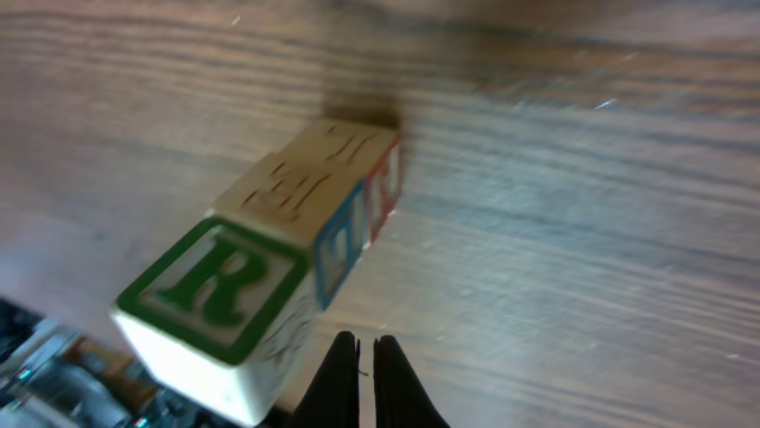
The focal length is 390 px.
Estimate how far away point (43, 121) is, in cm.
21.8
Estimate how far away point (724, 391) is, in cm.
14.3
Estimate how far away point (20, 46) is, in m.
0.18
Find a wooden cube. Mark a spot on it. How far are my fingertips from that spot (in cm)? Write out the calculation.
Where the fingertips would meet: at (375, 354), depth ≈ 9.5 cm
Wooden cube: at (211, 314), depth ≈ 7.6 cm
Ahead = object depth − fingertip depth = 7.6 − 9.5 = -1.9 cm
Right of the fingertips ≈ -3.2 cm
Down from the fingertips ≈ -1.5 cm
Straight-line distance = √(ahead² + right² + down²) = √((-1.9)² + (-3.2)² + (-1.5)²) = 4.0 cm
